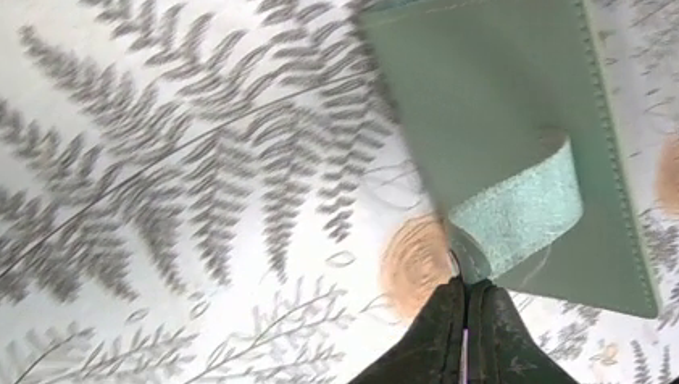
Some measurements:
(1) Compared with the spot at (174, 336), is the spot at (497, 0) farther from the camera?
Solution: Nope.
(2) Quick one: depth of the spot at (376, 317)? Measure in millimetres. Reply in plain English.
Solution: Maybe 241 millimeters.
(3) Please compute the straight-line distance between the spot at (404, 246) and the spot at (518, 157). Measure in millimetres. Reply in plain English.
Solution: Roughly 61 millimeters in a straight line.
